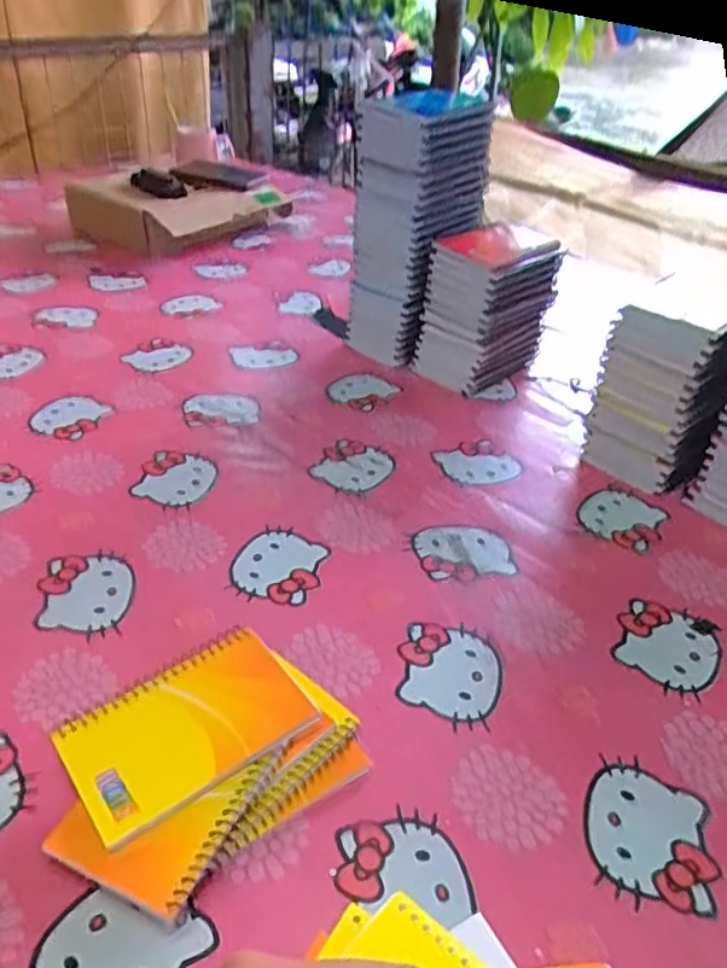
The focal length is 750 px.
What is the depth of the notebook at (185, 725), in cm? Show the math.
Opposite edges: (76, 794), (290, 676)
Real span: about 14.1 cm
Span in pixels = sqrt((290 - 76)^2 + (794 - 676)^2) = 244 px
Depth = focal length * real span / span in pixels = 750 * 14.1 / 244 = 43.3 cm
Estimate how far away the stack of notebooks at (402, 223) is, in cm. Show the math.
Opposite edges: (428, 88), (402, 368)
Real span: about 32.8 cm
Span in pixels = sqrt((428 - 402)^2 + (368 - 88)^2) = 281 px
Depth = focal length * real span / span in pixels = 750 * 32.8 / 281 = 87.5 cm
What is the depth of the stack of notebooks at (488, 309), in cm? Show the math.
Opposite edges: (504, 224), (466, 396)
Real span: about 20.1 cm
Span in pixels = sqrt((504 - 466)^2 + (396 - 224)^2) = 176 px
Depth = focal length * real span / span in pixels = 750 * 20.1 / 176 = 85.7 cm
